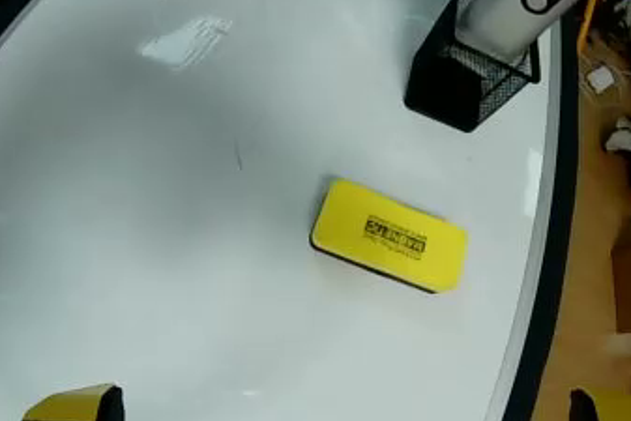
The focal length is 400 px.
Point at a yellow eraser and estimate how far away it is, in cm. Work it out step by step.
Pixel: (364, 229)
Endpoints: (320, 210), (461, 265)
Span in pixels = √((461 - 320)² + (265 - 210)²) = 151 px
Real span ≈ 10.9 cm
Distance from the camera = focal length × real span / span in pixels = 400 × 10.9 / 151 = 28.9 cm
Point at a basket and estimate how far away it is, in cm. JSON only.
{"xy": [469, 101], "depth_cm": 33.1}
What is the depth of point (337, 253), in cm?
26.2
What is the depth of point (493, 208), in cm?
32.9
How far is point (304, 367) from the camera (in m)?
0.260
